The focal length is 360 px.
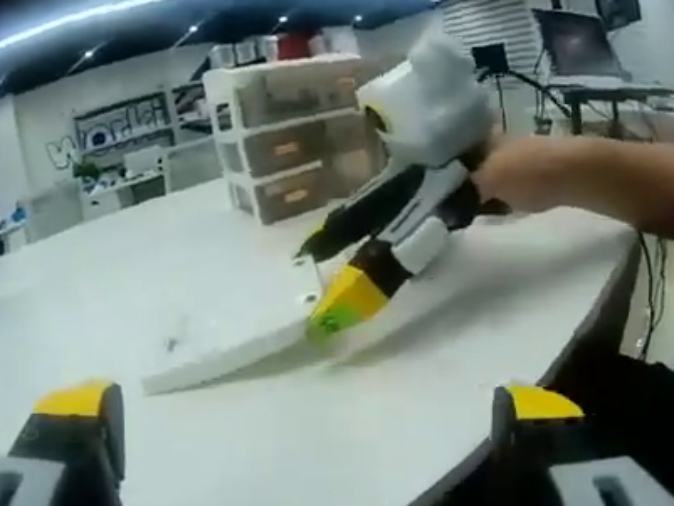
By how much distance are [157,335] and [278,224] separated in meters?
0.279

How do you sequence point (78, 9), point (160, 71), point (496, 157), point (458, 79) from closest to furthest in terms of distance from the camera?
point (458, 79) < point (496, 157) < point (78, 9) < point (160, 71)

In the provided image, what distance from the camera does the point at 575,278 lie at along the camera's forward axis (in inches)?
9.48

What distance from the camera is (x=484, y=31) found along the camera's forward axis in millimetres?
4060

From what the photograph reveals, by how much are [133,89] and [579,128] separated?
5383mm

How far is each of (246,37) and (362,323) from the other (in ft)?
19.040

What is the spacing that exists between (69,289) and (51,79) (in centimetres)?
543.3

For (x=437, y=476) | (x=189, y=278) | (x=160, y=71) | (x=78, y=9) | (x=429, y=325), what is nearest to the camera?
(x=437, y=476)

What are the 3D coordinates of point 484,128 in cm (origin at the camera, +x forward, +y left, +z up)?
(20.2, -9.6, 7.7)

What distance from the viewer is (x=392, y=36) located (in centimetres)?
500.8

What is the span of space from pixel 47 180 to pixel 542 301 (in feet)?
18.478

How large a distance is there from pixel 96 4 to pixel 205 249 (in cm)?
379.3

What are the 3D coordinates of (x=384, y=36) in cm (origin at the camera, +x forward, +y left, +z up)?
(508.9, -86.0, 358.7)

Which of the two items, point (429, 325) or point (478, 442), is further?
point (429, 325)

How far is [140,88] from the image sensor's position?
4.225 metres

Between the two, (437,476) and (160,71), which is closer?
(437,476)

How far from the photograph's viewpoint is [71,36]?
8.990ft

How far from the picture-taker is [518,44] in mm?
3846

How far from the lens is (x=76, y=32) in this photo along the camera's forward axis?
273.0cm

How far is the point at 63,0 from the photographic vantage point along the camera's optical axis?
1.921 metres

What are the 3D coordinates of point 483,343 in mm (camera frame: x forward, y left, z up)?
(207, -93, -59)

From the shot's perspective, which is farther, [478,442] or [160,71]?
[160,71]

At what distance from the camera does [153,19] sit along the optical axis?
3283mm
